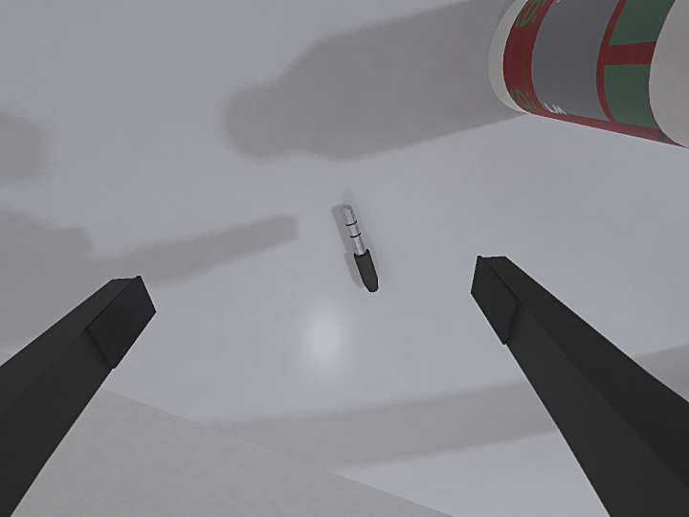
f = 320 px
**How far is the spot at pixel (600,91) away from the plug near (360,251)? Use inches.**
That's roughly 4.7 in.

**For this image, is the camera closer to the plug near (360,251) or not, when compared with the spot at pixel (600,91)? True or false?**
False.

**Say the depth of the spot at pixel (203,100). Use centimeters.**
The camera is 14.8 cm from the spot at pixel (203,100).

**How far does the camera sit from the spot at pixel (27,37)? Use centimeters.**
Roughly 13.5 cm from the viewpoint.

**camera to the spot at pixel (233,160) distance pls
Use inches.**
6.4 in or so.

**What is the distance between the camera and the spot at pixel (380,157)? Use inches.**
I'd estimate 6.4 in.

